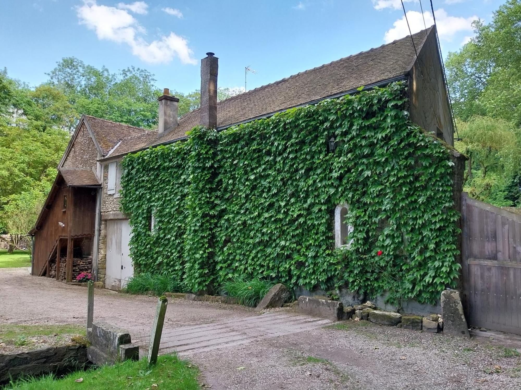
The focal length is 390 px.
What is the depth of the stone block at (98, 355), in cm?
534.8
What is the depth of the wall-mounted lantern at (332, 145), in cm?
837.5
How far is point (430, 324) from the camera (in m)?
6.438
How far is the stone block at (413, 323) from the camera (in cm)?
660.9
